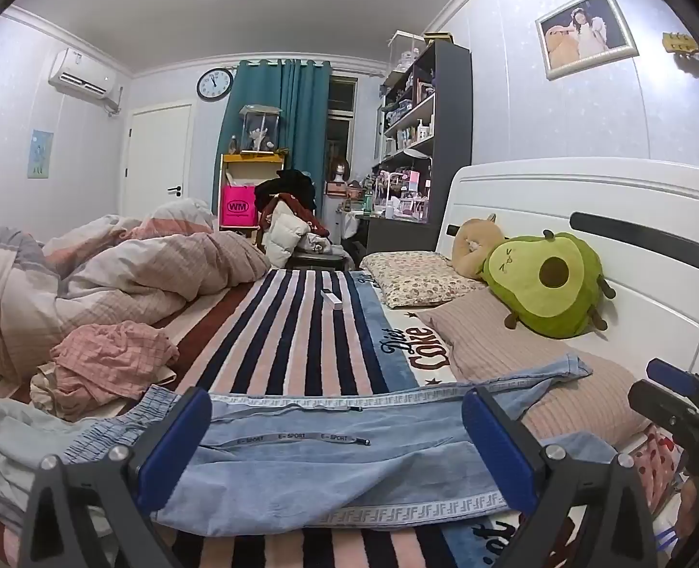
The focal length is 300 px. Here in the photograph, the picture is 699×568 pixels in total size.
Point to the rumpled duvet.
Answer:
(97,277)

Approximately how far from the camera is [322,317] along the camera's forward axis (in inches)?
35.03

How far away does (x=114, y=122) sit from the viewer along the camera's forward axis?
215.7 cm

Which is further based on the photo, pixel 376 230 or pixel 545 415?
pixel 376 230

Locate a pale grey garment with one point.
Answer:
(2, 441)

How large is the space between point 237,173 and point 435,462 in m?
3.014

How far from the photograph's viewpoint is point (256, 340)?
2.302 feet

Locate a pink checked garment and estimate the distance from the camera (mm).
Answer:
[113,358], 387 mm

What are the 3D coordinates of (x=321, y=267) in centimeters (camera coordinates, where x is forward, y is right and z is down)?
(205.9, -19.1, -11.3)

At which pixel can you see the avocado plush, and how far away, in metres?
(547,286), 0.625 metres

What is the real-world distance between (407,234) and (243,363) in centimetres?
124.6

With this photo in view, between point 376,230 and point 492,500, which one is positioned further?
point 376,230

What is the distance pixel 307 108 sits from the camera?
2664 millimetres

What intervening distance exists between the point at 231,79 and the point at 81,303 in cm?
316.3

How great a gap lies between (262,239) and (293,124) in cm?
138.6

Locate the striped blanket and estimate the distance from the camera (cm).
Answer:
(301,325), 81.4 cm

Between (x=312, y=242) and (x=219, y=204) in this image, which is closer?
(x=312, y=242)

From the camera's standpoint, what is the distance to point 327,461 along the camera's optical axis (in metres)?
0.344

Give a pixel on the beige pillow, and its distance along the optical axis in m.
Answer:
(508, 344), 0.586 m

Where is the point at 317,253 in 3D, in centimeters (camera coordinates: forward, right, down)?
(210.6, -23.0, -21.7)

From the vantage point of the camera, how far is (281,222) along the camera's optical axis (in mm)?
2027

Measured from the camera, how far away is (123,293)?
58.3cm

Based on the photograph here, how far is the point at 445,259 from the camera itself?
4.806 feet
